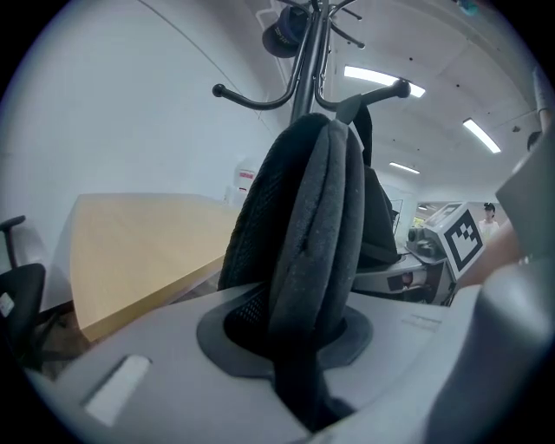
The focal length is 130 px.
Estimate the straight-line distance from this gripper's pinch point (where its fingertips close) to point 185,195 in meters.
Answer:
1.222

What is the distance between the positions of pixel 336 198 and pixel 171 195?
1.193m

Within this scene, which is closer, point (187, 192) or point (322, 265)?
point (322, 265)

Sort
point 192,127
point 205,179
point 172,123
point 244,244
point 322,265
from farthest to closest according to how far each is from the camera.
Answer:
point 205,179 > point 192,127 > point 172,123 > point 244,244 > point 322,265

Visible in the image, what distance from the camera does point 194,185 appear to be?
1.179 meters

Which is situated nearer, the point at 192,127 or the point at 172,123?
the point at 172,123

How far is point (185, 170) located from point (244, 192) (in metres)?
0.870

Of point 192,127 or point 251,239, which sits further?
point 192,127

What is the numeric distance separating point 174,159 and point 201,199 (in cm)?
44.3

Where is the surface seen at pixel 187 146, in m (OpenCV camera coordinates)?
(-0.825, -0.659, 0.959)

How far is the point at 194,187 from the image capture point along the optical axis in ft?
3.911

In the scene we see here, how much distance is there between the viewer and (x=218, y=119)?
1.160m

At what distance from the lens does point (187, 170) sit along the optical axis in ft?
3.454

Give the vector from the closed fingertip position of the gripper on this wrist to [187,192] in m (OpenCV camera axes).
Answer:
(-0.904, -0.307, 1.018)

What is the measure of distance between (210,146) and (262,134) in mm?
1221

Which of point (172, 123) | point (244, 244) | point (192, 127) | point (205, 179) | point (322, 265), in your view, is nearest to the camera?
point (322, 265)

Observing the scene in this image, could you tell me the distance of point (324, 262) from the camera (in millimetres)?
66

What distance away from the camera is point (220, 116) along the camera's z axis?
116.5 centimetres

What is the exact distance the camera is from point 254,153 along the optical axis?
6.765 feet

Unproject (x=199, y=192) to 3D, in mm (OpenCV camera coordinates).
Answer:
(-851, -284, 1260)

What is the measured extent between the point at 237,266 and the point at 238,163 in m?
1.926

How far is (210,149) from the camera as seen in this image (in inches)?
48.02

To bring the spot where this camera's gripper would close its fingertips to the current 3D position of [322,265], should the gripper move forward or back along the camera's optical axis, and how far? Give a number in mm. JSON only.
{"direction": "back", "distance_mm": 45}

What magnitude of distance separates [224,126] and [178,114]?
1.955 ft

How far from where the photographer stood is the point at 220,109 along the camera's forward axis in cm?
112.1

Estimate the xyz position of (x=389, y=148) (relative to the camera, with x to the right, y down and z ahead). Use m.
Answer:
(3.884, -2.454, 3.444)
